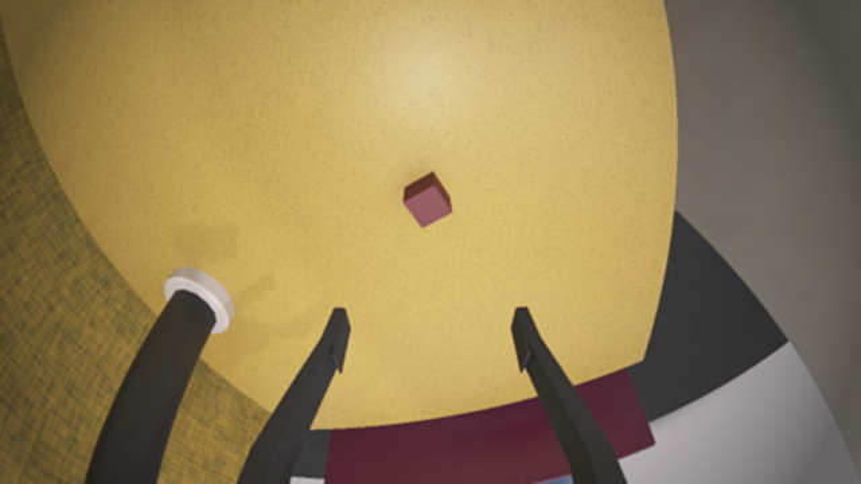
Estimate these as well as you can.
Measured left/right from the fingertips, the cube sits 0.2 cm left.
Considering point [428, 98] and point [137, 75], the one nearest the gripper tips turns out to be point [428, 98].
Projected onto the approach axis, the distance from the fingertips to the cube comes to 10.3 cm.
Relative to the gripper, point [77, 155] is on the left.
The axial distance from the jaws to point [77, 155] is 12.1 cm.
